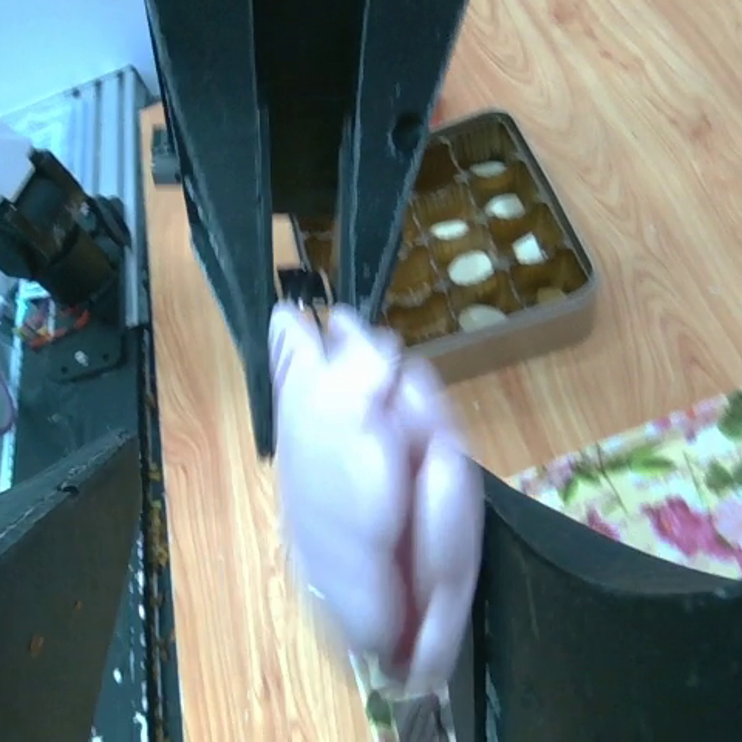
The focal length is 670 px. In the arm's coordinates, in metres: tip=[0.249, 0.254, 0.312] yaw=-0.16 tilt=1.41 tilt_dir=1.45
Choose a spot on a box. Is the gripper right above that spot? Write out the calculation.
Box: pixel (490, 300)
Spot straight below the gripper: (430, 635)
Offset right in the image: about 0.065 m
Offset up in the image: about 0.212 m
Image right, in the arm's axes = (cos(yaw), sin(yaw)) = (cos(-0.16), sin(-0.16)) = (0.987, -0.159)
Image up, in the arm's axes = (-sin(yaw), cos(yaw)) = (0.159, 0.987)
Move = offset right * image right + offset up * image up = 0.065 * (0.987, -0.159) + 0.212 * (0.159, 0.987) = (0.098, 0.199) m
New position = tip + move = (0.249, 0.254) + (0.098, 0.199) = (0.347, 0.453) m
Length of the move = sqrt(0.098^2 + 0.199^2) = 0.222 m
Lined up (within 0.02 m)? 0.222 >= 0.02, so no
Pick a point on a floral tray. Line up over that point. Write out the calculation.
Floral tray: pixel (727, 487)
Spot straight below the gripper: (430, 635)
Offset right in the image: about 0.178 m
Offset up in the image: about 0.070 m
Image right, in the arm's axes = (cos(yaw), sin(yaw)) = (cos(-0.16), sin(-0.16)) = (0.987, -0.159)
Image up, in the arm's axes = (-sin(yaw), cos(yaw)) = (0.159, 0.987)
Move = offset right * image right + offset up * image up = 0.178 * (0.987, -0.159) + 0.070 * (0.159, 0.987) = (0.187, 0.041) m
New position = tip + move = (0.249, 0.254) + (0.187, 0.041) = (0.436, 0.295) m
Length of the move = sqrt(0.187^2 + 0.041^2) = 0.191 m
Lined up already (within 0.02 m)? 0.191 >= 0.02, so no
